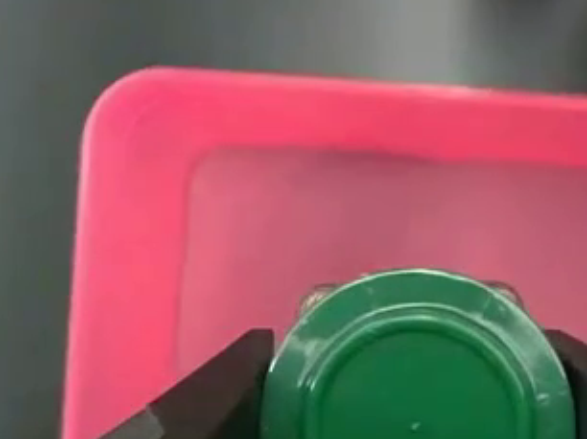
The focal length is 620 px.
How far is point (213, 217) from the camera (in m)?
0.23
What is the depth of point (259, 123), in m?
0.20
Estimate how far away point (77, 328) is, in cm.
16.8
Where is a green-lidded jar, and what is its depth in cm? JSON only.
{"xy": [419, 413], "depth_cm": 8.2}
